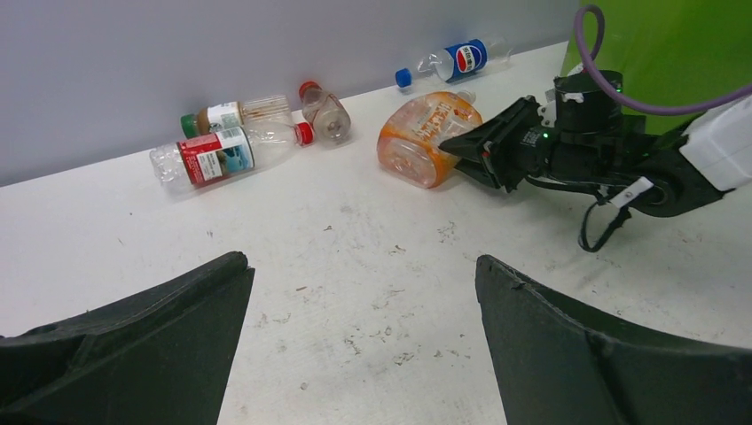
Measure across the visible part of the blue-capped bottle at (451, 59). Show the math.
True span ≈ 5.8 cm
Edges: (448, 47), (458, 79)
Span in the image = √((458 − 448)² + (79 − 47)²) = 34 px
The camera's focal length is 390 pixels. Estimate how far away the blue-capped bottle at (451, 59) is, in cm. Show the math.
Distance = focal length × true span / span in the image = 390 × 5.8 / 34 = 66.5 cm
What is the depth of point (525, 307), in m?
0.099
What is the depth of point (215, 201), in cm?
53.9
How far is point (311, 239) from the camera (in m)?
0.488
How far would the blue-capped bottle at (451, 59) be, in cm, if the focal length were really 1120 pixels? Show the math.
Distance = focal length × true span / span in the image = 1120 × 5.8 / 34 = 191.1 cm
